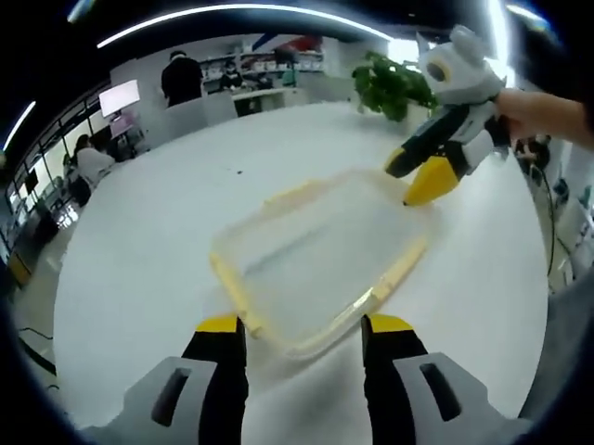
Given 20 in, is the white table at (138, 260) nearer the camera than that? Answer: yes
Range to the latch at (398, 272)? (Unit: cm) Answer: ~16.8 cm
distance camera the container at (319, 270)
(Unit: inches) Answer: ~7.4 in
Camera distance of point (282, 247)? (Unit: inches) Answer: ~8.4 in
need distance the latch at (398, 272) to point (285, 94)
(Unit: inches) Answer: ~124.9 in
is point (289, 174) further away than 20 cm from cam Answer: yes
